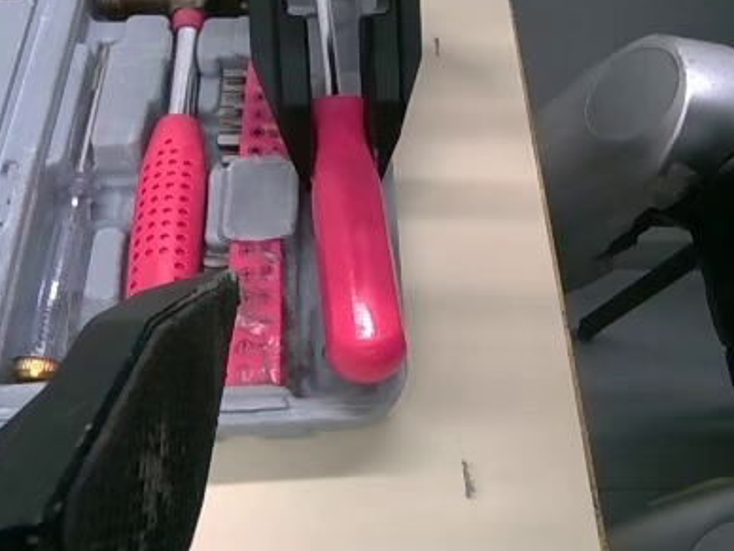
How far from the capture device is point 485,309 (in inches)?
9.43

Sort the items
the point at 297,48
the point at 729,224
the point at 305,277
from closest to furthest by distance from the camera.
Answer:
the point at 297,48 < the point at 305,277 < the point at 729,224

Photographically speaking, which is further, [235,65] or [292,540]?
[235,65]

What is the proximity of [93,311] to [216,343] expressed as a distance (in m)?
0.14

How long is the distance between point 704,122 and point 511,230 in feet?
0.53

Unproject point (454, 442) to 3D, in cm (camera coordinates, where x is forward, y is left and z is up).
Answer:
(21.8, -2.6, -4.9)

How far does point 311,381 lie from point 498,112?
0.428ft

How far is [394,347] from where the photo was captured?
0.615ft

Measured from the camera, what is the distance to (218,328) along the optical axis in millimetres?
96

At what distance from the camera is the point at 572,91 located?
0.42 m

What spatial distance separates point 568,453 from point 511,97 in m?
0.14

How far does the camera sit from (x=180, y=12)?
0.902ft

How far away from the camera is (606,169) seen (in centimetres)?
38.4

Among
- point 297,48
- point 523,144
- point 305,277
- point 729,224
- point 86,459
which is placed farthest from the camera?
point 729,224

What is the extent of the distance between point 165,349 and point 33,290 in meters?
0.16

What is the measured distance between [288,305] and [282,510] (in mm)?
56

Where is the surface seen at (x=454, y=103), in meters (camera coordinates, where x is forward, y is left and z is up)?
(0.282, -0.035, 0.066)

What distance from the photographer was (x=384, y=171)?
8.65 inches

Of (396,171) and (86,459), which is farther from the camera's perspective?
(396,171)

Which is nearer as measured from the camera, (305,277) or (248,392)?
(248,392)

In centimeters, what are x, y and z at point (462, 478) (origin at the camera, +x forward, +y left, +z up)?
(21.4, -2.8, -5.8)

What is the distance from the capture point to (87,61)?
0.26 m

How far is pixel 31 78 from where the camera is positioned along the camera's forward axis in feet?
0.83
